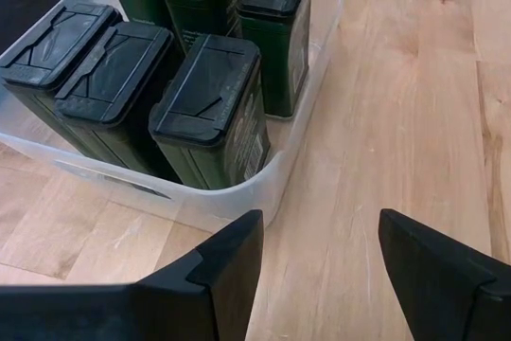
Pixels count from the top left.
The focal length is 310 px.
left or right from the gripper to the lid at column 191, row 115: Left.
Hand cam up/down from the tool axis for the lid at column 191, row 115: Up.
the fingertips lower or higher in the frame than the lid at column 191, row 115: Lower.
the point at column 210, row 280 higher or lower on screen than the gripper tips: Lower.
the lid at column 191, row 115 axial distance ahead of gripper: 20 millimetres.
